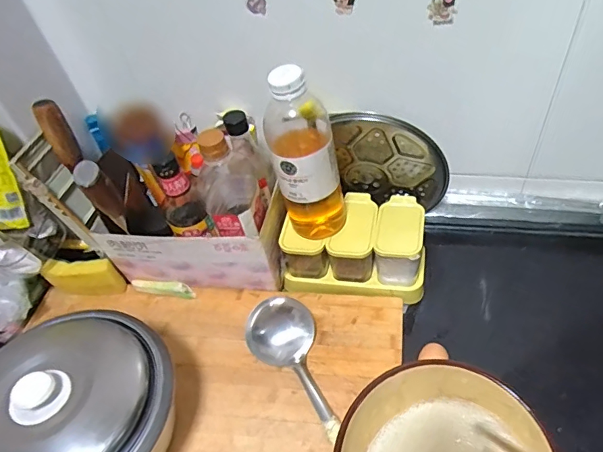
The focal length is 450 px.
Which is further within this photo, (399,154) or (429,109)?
(429,109)

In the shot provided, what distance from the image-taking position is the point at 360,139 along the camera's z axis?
24.39 inches

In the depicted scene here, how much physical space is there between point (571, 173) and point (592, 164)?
3.1 centimetres

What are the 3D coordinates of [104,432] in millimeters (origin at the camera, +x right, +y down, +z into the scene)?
(-187, 199, 453)

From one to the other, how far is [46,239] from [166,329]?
0.20 metres

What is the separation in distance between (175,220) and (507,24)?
54.9 centimetres

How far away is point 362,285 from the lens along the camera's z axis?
665mm

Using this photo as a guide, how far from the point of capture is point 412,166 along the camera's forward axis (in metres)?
0.64

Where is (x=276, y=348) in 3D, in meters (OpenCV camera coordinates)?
(-0.029, 0.159, 0.585)

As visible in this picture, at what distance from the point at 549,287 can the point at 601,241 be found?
134mm

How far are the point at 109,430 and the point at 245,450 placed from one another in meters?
0.16

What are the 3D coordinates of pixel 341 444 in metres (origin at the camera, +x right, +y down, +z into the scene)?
(0.033, 0.174, 0.352)

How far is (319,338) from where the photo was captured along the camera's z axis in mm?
618

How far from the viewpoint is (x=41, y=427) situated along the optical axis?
460 mm

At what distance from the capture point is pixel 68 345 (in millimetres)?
524

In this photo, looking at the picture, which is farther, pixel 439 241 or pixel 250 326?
pixel 439 241

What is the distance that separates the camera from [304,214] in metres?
0.63

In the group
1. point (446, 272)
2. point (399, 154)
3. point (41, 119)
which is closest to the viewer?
point (41, 119)

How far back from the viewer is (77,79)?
691 millimetres

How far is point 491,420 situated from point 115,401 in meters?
0.36

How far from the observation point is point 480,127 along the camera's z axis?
71.7 cm

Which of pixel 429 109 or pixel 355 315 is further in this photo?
pixel 429 109

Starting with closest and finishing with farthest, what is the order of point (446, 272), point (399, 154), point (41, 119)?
1. point (41, 119)
2. point (399, 154)
3. point (446, 272)
